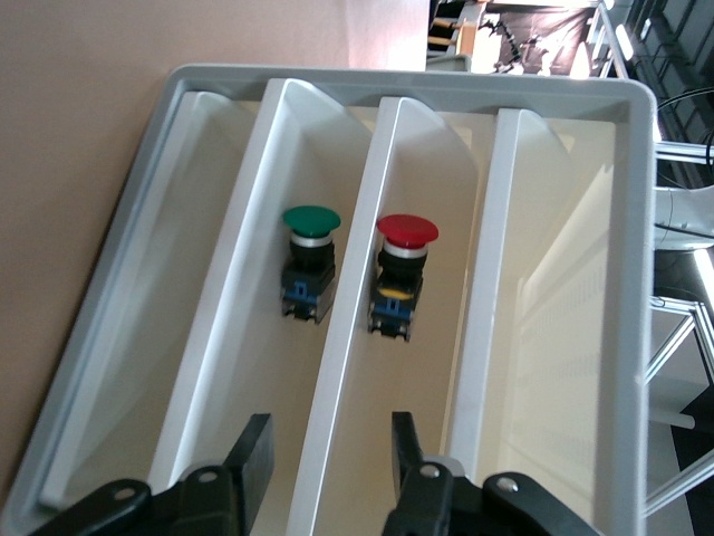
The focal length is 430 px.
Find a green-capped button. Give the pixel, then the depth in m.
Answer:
(310, 223), 0.282 m

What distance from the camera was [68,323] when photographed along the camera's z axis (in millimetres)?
242

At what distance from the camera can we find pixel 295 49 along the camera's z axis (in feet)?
1.53

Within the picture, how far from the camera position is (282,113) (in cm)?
25.0

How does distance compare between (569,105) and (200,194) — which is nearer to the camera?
(569,105)

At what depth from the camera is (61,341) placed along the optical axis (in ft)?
0.79

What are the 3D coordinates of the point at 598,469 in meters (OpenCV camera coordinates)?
(0.103, 0.085, 0.185)

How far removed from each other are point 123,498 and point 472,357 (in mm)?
146

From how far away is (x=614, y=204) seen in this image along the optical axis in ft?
0.72

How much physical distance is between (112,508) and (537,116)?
0.830 ft

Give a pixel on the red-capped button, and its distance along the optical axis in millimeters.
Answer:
(403,240), 257 millimeters

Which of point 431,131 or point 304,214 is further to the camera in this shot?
point 304,214

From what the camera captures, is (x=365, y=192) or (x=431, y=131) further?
(x=431, y=131)

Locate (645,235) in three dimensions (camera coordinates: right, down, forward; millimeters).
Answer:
(132, -18, 199)

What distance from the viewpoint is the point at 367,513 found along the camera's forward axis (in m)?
0.23

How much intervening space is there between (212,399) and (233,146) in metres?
0.17

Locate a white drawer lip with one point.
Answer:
(320, 432)

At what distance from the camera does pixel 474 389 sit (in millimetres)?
196

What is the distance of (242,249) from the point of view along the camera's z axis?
9.29 inches

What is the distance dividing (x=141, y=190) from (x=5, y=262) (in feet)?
0.26
